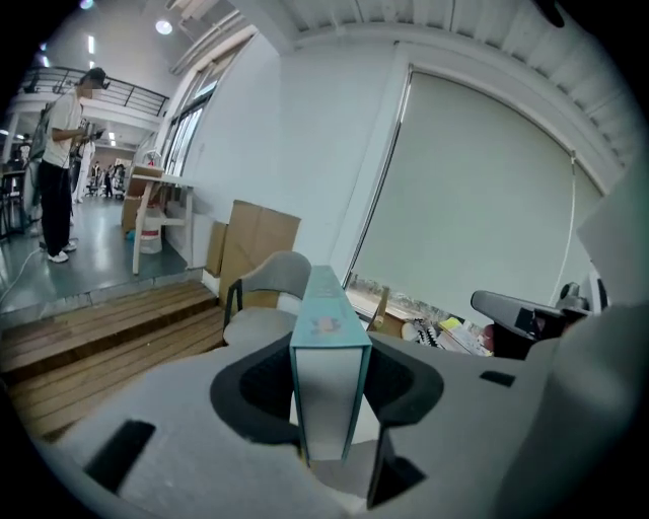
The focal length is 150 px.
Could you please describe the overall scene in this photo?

This is a fisheye view of a bright, white-walled indoor space with wooden steps leading up to a raised grey floor, where a person in a cap and light shirt is standing. In the foreground, a dark gripper is around a teal and white box-like object above a grey surface. A grey chair, some cardboard, a large window covering and a cluttered area with assorted items are behind it.

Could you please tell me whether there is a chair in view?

Yes, there is a grey chair with dark armrests in view.

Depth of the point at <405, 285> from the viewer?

I'd estimate 37.7 inches.

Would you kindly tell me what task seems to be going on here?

The gripper seems to be picking up or holding a teal and white box-like object.

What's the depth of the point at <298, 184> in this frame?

The point at <298, 184> sits about 36.0 inches away.

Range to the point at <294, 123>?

It's roughly 34.1 inches from the lens.

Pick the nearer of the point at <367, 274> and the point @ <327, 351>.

I'd say the point @ <327, 351>.

